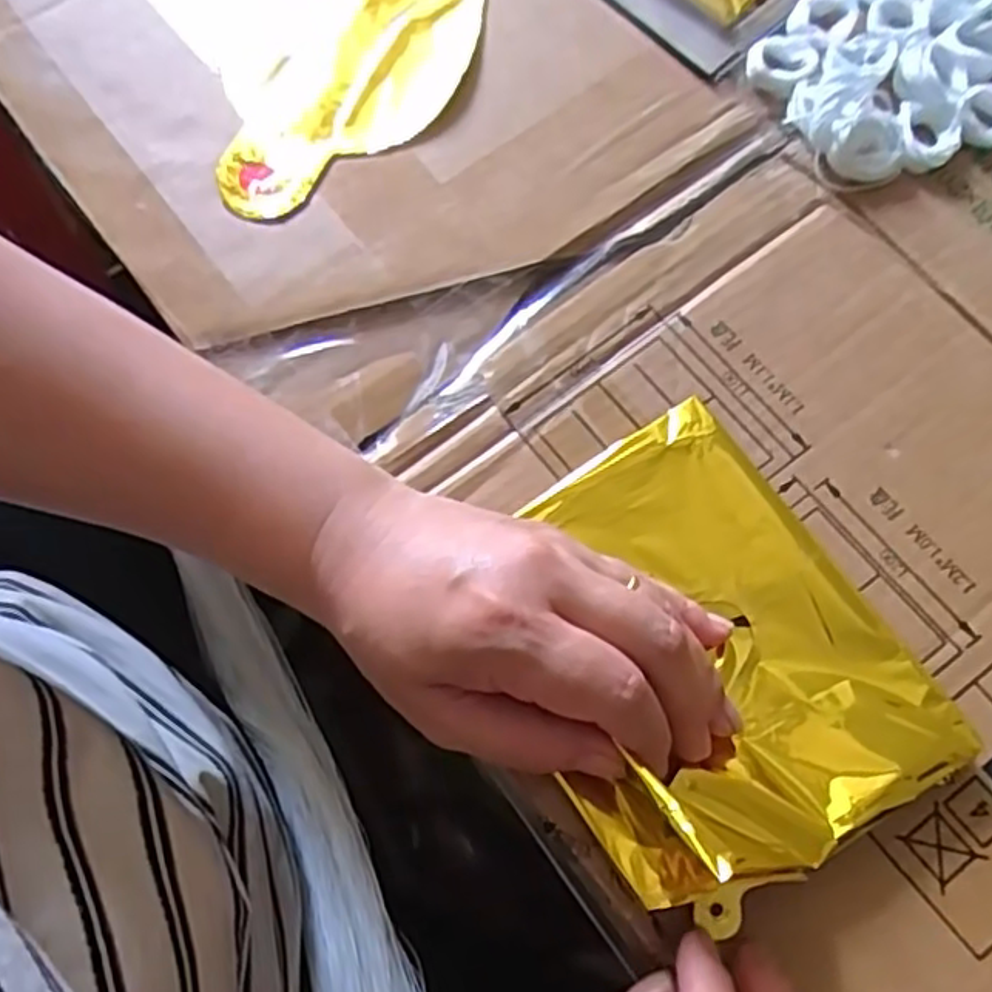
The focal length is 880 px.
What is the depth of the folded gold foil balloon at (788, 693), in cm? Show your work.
Edges: (563, 478), (830, 858)
Physical size ≈ 15.6 cm
Size in the image = sqrt((830 - 563)^2 + (858 - 478)^2) = 464 px
Depth = focal length * physical size / size in the image = 880 * 15.6 / 464 = 29.6 cm
